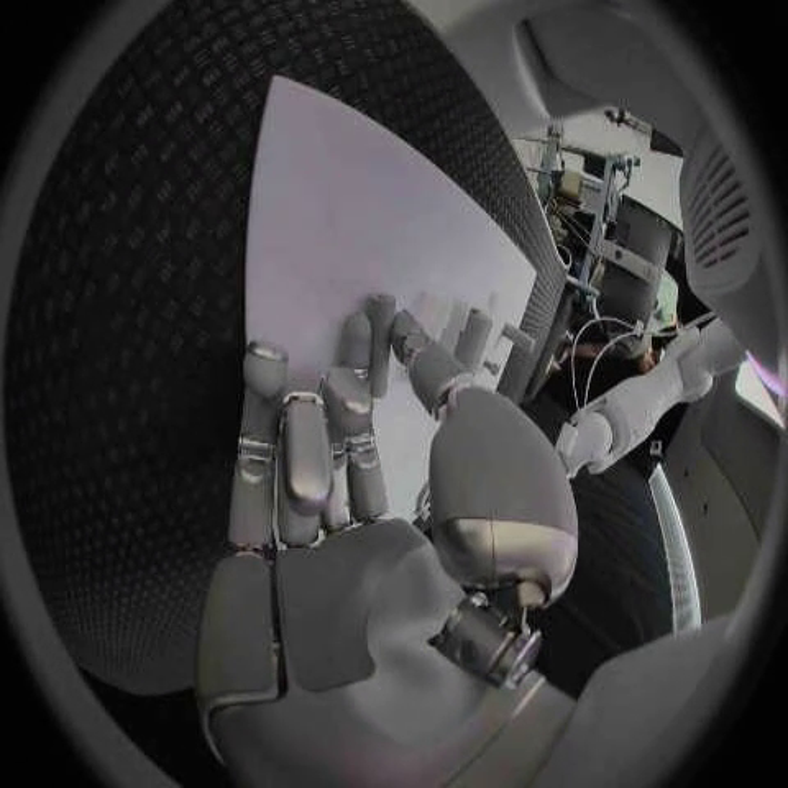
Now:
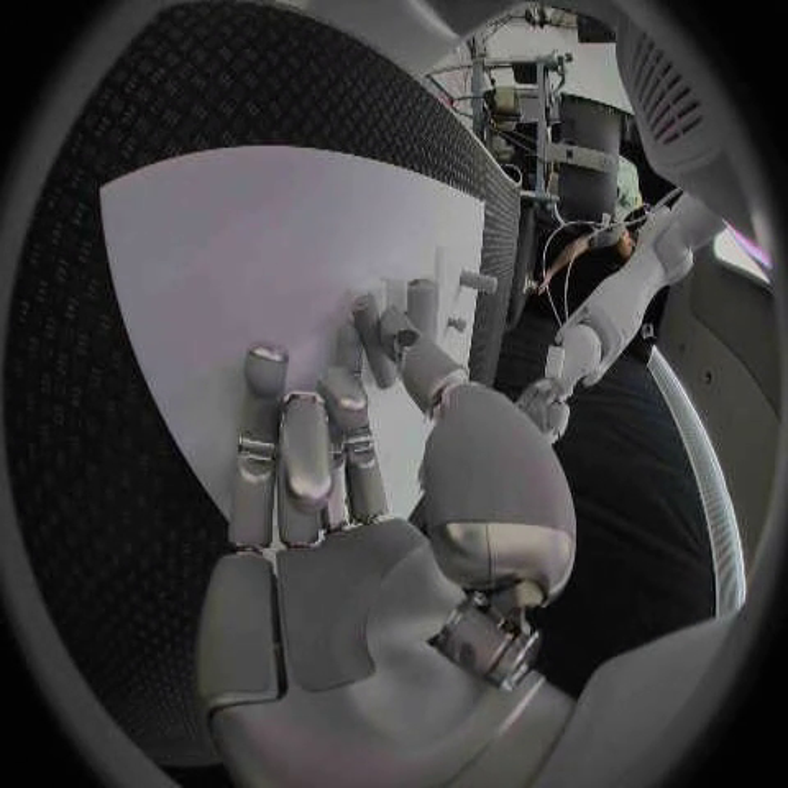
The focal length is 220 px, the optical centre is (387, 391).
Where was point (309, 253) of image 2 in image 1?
[404, 240]
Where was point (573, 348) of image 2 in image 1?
[586, 432]
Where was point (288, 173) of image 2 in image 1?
[407, 167]
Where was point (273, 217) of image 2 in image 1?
[388, 194]
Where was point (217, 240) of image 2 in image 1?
[343, 184]
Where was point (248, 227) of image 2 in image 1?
[369, 190]
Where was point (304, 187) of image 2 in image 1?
[415, 186]
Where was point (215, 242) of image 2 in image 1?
[342, 184]
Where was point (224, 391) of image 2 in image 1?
[301, 312]
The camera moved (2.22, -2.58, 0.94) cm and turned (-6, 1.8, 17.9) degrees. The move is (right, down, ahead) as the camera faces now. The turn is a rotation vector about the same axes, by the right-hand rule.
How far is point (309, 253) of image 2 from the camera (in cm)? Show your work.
In image 1: (404, 240)
Lens distortion: too large to triangulate
Estimated depth ≈ 10.1 cm
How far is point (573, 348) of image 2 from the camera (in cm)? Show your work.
In image 1: (586, 432)
Lens distortion: too large to triangulate
Estimated depth ≈ 32.8 cm
